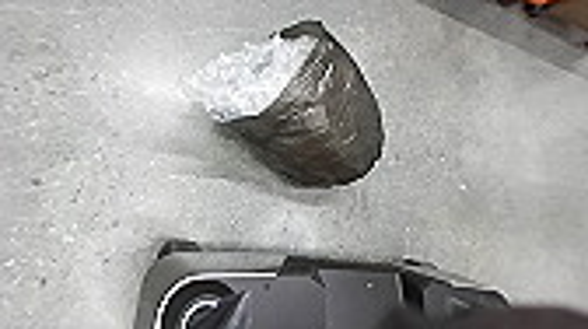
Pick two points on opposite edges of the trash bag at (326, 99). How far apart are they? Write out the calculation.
Physical size ≈ 25.9 cm
Edges: (280, 169), (352, 62)
Size in the image = √((352 - 280)² + (169 - 62)²) = 129 px
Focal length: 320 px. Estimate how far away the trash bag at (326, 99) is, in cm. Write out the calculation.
Distance from the camera = focal length · physical size / size in the image = 320 · 25.9 / 129 = 64.2 cm
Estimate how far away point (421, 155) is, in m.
0.98
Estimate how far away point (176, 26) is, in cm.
73.3
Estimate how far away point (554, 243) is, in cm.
117.4
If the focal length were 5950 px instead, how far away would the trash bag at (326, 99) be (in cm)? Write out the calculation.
Distance from the camera = focal length · physical size / size in the image = 5950 · 25.9 / 129 = 1194.6 cm
